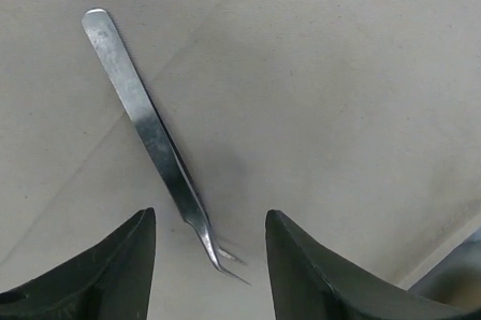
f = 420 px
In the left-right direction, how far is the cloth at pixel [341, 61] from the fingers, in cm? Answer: Something like 4.8 centimeters to the right.
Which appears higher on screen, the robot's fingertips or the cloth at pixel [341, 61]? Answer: In the image, the cloth at pixel [341, 61] appears higher than the robot's fingertips.
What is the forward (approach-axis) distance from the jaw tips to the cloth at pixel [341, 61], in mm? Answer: Close to 44 millimeters.
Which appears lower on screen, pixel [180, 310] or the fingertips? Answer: In the picture, pixel [180, 310] appears lower than the fingertips.
